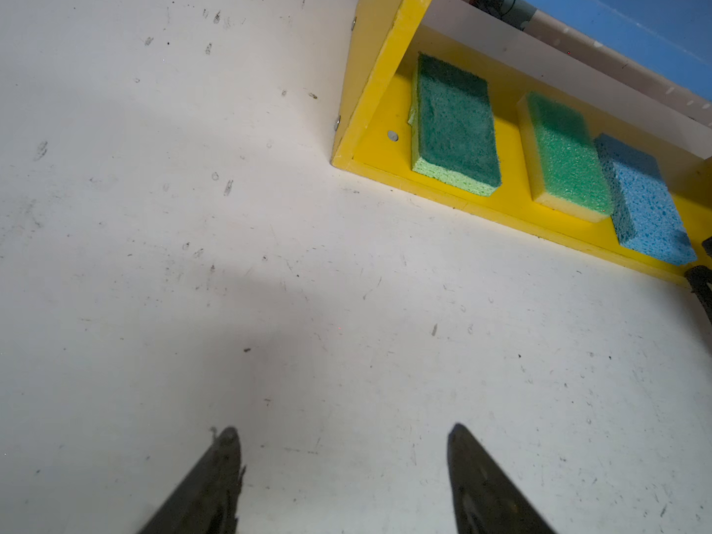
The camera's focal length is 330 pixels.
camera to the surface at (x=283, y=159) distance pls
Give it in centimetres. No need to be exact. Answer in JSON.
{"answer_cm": 23}
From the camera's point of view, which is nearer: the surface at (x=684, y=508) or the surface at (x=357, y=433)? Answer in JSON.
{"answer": "surface at (x=357, y=433)"}
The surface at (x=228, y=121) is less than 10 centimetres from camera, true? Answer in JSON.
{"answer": false}
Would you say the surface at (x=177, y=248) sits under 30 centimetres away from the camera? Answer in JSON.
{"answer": true}
